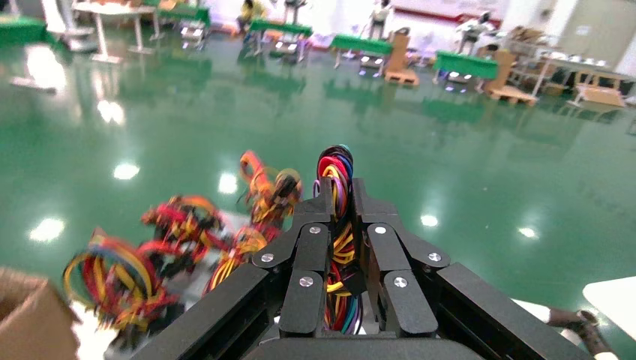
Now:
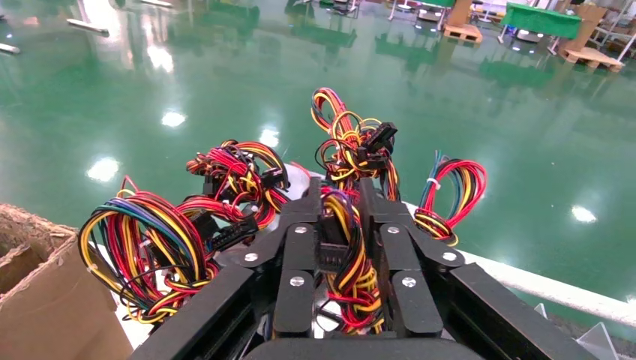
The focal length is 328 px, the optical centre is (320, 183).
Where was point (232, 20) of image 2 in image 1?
[185, 73]
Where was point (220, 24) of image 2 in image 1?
[173, 77]
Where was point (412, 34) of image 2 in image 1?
[357, 79]
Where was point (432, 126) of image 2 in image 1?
[379, 162]
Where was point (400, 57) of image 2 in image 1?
[348, 100]
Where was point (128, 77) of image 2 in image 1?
[77, 133]
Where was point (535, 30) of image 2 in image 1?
[463, 72]
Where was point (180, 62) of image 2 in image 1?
[132, 115]
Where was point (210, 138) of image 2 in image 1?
[164, 189]
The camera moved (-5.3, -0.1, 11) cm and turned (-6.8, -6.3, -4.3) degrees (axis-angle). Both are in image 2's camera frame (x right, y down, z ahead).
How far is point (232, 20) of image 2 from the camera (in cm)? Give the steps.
Match in image 1: (185, 73)
Lens distortion: small
With the camera's turn undone = (185, 73) rotated by (6.8, 6.3, 4.3) degrees = (230, 24)
Parallax in y = 24 - 20 = 4 px, too small to triangulate
Depth by eye ≈ 422.6 cm
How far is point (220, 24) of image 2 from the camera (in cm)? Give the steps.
Match in image 1: (173, 77)
Lens distortion: small
With the camera's turn undone = (173, 77) rotated by (6.8, 6.3, 4.3) degrees = (218, 28)
Parallax in y = 28 - 24 = 4 px, too small to triangulate
Depth by eye ≈ 404.7 cm
